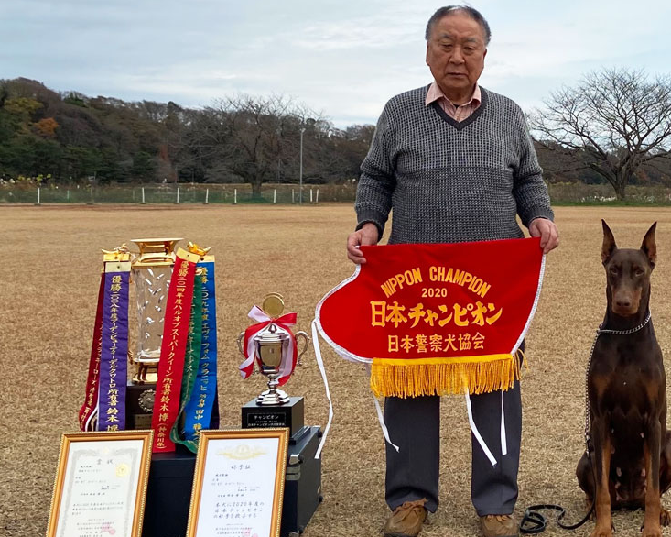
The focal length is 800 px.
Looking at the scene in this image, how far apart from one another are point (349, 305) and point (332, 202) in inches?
1955

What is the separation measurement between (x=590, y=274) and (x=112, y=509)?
35.2 ft

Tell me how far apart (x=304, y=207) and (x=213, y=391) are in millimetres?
41956

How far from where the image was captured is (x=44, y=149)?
6458 centimetres

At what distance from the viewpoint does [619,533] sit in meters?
3.39

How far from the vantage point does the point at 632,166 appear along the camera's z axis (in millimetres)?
53497

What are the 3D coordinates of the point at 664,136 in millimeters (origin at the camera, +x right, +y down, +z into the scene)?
(22286, -8983, 53480)

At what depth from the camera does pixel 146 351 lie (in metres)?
3.81

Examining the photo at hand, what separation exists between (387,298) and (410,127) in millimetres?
747

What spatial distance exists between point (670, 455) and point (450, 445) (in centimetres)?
161

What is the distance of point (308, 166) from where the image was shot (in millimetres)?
65144

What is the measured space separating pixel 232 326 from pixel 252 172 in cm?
5471

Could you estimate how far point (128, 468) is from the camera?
3454mm

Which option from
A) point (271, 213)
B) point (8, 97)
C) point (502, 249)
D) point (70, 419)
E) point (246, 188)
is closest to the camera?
point (502, 249)

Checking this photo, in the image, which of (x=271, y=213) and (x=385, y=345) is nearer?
(x=385, y=345)

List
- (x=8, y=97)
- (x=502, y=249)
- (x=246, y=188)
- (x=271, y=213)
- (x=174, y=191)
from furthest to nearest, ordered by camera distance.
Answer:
(x=8, y=97)
(x=246, y=188)
(x=174, y=191)
(x=271, y=213)
(x=502, y=249)

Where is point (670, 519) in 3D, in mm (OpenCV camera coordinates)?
(1478, 1105, 3461)

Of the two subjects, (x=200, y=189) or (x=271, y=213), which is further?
(x=200, y=189)

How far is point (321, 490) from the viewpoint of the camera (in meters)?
4.04

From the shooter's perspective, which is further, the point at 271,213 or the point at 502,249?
the point at 271,213

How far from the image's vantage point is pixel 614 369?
3224 millimetres

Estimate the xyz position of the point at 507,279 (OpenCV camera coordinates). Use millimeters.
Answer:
(744, 45, 3440)

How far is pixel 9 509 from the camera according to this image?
389cm
